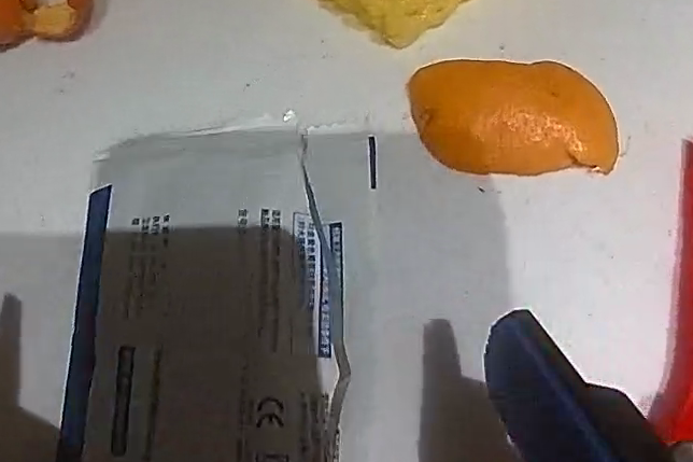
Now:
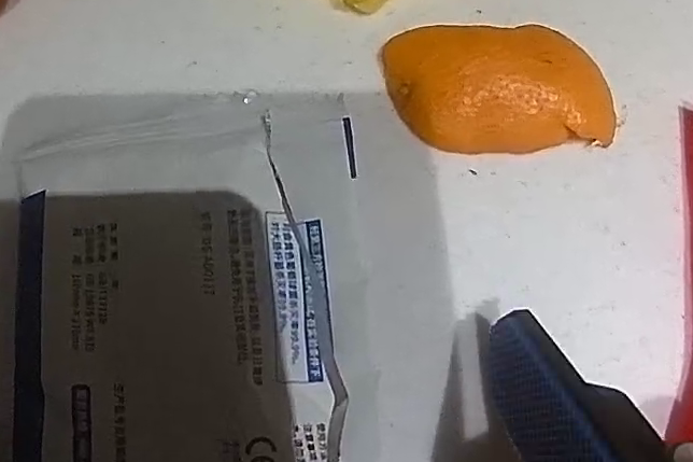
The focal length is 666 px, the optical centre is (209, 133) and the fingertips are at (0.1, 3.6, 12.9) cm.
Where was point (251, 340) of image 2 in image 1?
[271, 317]
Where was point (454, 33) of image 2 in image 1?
[474, 67]
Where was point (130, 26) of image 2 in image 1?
[194, 50]
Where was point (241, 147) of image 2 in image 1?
[279, 156]
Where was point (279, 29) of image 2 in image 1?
[323, 58]
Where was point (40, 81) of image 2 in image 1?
[115, 94]
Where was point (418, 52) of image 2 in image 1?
[439, 82]
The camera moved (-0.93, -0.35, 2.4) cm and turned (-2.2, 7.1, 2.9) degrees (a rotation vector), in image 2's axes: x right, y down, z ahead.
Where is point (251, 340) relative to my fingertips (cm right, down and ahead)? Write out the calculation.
In image 1: (271, 317)
Lens distortion: small
Without the rotation = (271, 317) rotated by (2.2, -7.1, -2.9) degrees = (197, 288)
Shift in x = 197 - 251 = -54 px
Pixels from centre = 197 - 209 = -12 px
Depth = (focal length × move right - pixels from centre × move ahead) / shift = (666 × (-0.93) - (-12) × 2.4) / (-54) = (-619.38 - (-28.8)) / (-54) = -590.58 / (-54) = 10.9 cm
Right of the camera = (x - centre x) × depth / focal length = (251 - 209) × 10.9 / 666 = 0.7 cm
Down from the camera = (y - centre y) × depth / focal length = (340 - 133) × 10.9 / 666 = 3.4 cm
From the fingertips = (right, down, depth) - fingertips = (0.7, 3.4, 10.9) - (0.1, 3.6, 12.9) = (0.6, -0.2, -2.0) cm
Between the fingers? yes
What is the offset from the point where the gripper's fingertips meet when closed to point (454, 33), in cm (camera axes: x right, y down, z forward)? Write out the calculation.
In image 1: (474, 67)
Lens distortion: noticeable, but triangulation still works here
Without the rotation = (474, 67) rotated by (2.2, -7.1, -2.9) degrees = (379, 33)
Shift in x = 379 - 454 = -75 px
Pixels from centre = 379 - 209 = 170 px
Depth = (focal length × move right - pixels from centre × move ahead) / shift = (666 × (-0.93) - 170 × 2.4) / (-75) = (-619.38 - 408) / (-75) = -1027.38 / (-75) = 13.7 cm
Right of the camera ≈ 5.3 cm
Down from the camera ≈ -2.2 cm
From the fingertips = (right, down, depth) - fingertips = (5.3, -2.2, 13.7) - (0.1, 3.6, 12.9) = (5.2, -5.8, 0.8) cm
Between the fingers? no
